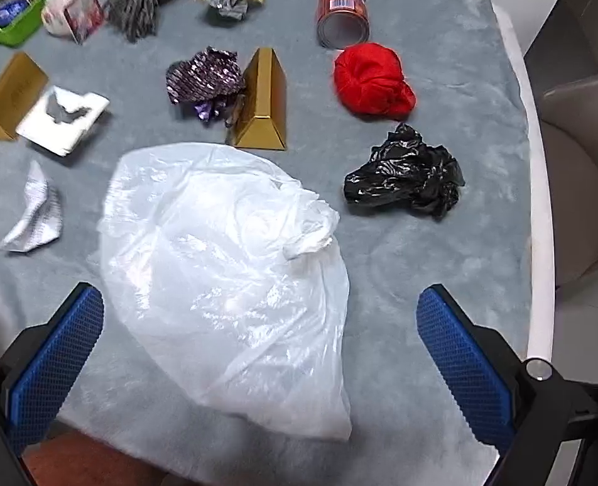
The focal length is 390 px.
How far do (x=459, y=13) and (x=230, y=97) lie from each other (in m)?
0.427

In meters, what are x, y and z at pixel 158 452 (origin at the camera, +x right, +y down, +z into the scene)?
(-0.099, 0.162, 0.247)

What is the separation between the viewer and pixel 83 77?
363mm

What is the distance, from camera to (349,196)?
0.323 meters

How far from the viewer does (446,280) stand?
0.331m

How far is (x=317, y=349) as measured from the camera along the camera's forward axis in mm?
191

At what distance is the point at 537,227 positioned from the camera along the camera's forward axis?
37.8 centimetres

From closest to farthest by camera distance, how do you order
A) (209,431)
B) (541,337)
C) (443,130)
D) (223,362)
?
1. (223,362)
2. (209,431)
3. (541,337)
4. (443,130)

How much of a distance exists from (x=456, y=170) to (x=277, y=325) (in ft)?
0.768

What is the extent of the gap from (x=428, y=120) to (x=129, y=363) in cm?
38.0

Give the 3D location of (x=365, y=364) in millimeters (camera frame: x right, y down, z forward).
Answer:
(54, 98, 296)

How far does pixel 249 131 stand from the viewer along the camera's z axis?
0.335m

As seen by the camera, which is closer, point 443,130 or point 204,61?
point 204,61

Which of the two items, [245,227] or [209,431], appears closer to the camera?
[245,227]

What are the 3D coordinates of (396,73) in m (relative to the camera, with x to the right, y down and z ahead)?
(0.099, -0.162, 0.345)

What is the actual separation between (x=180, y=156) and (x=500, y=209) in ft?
1.052

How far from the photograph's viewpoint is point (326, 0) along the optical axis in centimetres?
39.1

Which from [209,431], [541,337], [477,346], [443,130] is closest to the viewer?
[477,346]

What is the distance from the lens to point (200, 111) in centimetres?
34.6

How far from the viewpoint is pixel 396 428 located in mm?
278

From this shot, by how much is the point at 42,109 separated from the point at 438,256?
0.413 m

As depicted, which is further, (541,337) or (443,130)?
(443,130)

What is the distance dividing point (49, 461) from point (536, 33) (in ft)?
5.330
